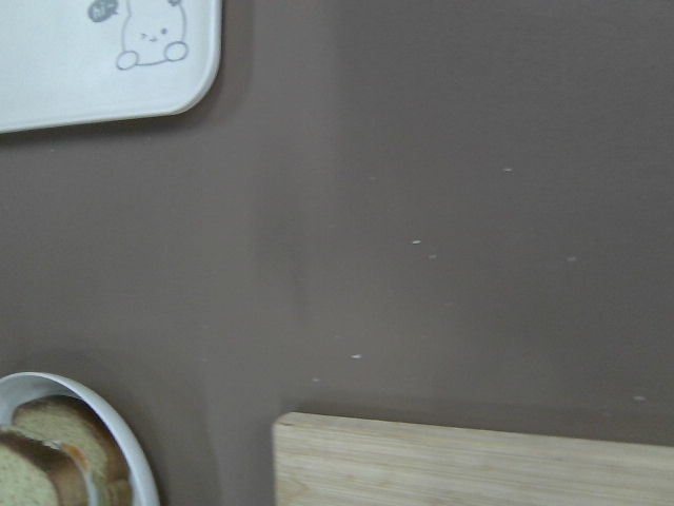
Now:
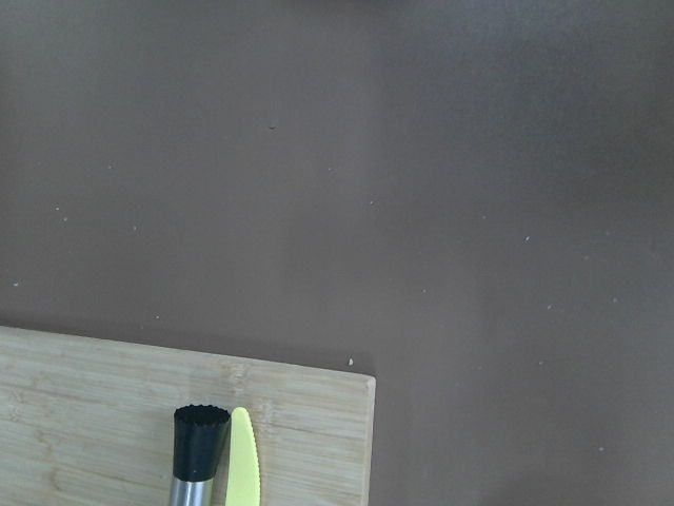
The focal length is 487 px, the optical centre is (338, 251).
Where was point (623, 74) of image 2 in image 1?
out of view
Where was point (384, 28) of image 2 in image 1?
out of view
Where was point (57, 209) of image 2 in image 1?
[411, 241]
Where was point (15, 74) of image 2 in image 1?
[308, 55]
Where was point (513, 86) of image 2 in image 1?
out of view
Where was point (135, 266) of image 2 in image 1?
[577, 318]
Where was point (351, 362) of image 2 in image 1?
out of view
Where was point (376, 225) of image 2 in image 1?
out of view
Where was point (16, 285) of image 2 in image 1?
[355, 355]
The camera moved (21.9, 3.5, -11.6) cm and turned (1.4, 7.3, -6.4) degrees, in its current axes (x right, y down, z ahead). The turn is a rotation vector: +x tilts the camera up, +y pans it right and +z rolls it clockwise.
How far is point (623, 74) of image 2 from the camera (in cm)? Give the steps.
Match in image 1: out of view, so can't triangulate
Estimated depth ≈ 26.3 cm
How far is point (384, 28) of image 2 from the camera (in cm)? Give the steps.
Match in image 1: out of view, so can't triangulate
Estimated depth ≈ 30.3 cm
